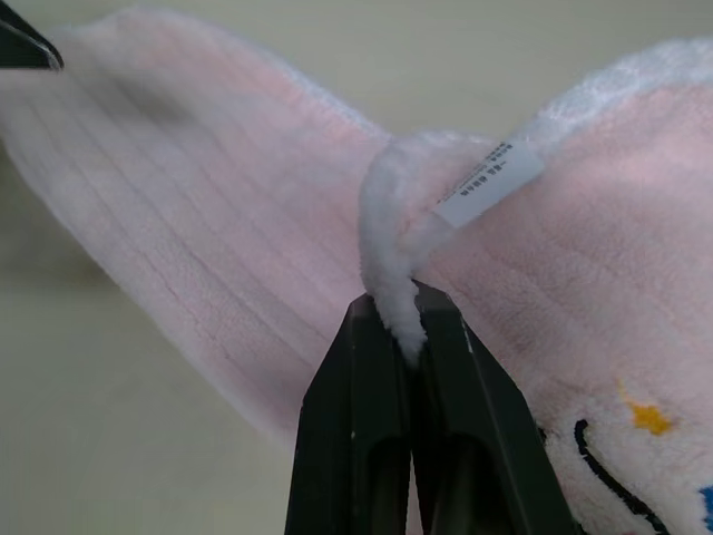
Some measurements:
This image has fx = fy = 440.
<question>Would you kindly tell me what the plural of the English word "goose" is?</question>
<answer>Geese</answer>
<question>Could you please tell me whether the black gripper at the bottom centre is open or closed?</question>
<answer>Closed, pinching the fabric's edge</answer>
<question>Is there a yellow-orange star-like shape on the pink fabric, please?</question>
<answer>Yes, there is a yellow-orange star-like shape near the lower right.</answer>
<question>Of the two, the white label at 484,185 and the surface at 460,378, which is closest to the camera?</question>
<answer>surface at 460,378</answer>
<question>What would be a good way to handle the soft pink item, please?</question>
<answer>Hold its edge and lift gently</answer>
